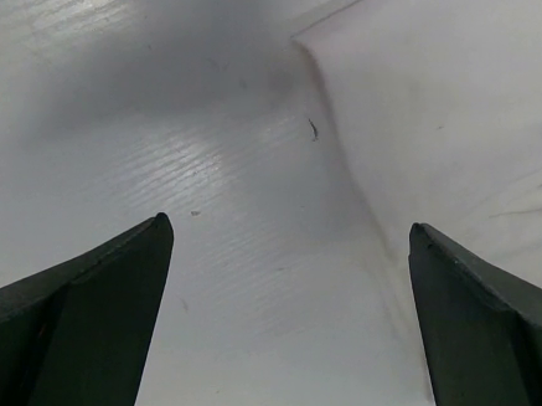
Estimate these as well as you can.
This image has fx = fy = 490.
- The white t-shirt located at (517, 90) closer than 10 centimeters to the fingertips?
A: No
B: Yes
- A
